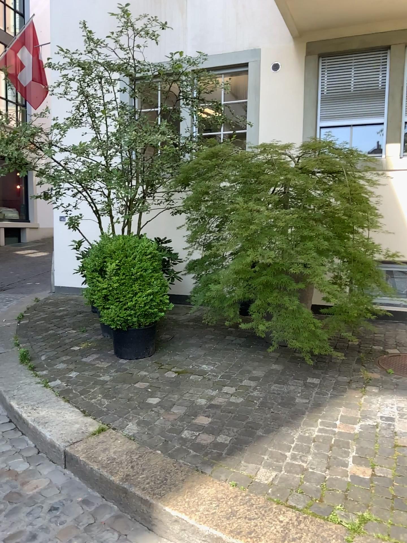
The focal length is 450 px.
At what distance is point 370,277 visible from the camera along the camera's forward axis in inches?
147

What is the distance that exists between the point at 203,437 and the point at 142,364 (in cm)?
130

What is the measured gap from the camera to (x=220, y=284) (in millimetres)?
3906

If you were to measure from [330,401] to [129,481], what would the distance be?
1.48 metres

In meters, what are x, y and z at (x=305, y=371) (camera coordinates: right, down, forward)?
(0.80, 0.81, 3.60)

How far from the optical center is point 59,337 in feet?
14.8

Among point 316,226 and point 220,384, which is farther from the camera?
point 316,226

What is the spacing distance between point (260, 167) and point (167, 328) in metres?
2.02

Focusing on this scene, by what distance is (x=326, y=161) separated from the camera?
11.9 feet

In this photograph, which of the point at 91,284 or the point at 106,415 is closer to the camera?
the point at 106,415

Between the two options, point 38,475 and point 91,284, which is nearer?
point 38,475

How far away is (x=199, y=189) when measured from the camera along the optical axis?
3.79m

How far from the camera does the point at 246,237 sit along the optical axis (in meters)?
3.56

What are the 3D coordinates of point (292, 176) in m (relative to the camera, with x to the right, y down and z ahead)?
(0.69, -0.73, 3.52)

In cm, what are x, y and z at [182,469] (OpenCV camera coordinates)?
(-11, 100, 227)

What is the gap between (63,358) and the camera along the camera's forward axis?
3.89 meters

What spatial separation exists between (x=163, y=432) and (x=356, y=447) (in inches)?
42.2

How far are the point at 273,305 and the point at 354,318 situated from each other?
0.69 metres

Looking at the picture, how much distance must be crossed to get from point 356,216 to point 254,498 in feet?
7.78

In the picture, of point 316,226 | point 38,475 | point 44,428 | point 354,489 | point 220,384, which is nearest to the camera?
point 354,489

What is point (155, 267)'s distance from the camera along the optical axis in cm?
397

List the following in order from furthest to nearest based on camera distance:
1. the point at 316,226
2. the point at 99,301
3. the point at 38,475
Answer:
the point at 99,301
the point at 316,226
the point at 38,475

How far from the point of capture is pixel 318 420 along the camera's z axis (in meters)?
2.75
